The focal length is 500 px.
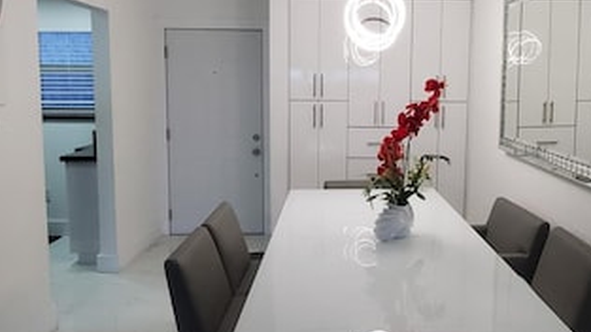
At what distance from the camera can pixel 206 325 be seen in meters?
1.99

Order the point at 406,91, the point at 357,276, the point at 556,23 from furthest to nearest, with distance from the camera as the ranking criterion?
the point at 406,91 > the point at 556,23 > the point at 357,276

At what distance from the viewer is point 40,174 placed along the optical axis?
3.08 meters

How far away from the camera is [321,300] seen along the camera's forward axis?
5.61ft

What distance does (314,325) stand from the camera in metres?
1.55

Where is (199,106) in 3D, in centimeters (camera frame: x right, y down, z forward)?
(-87, -57, 478)

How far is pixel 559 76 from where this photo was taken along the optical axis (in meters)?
2.22

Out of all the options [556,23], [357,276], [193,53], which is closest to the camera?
[357,276]

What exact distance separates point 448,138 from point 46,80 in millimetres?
3946

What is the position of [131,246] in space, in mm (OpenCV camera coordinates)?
(-1293, 630, 4308)

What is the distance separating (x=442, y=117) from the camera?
13.0ft

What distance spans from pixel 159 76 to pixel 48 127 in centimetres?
130

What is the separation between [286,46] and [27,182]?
202 centimetres

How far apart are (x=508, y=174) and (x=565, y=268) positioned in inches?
46.9

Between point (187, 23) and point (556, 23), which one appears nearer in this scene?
point (556, 23)

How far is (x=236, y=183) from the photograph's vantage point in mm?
4871

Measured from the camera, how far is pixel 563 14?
2159 mm

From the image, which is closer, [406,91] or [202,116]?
[406,91]

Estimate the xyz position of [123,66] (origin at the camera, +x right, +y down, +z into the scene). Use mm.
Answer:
(-1299, -782, 4002)

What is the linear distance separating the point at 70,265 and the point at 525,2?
389cm

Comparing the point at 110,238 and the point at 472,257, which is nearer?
the point at 472,257

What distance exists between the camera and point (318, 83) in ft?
13.2

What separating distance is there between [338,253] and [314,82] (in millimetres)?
2166
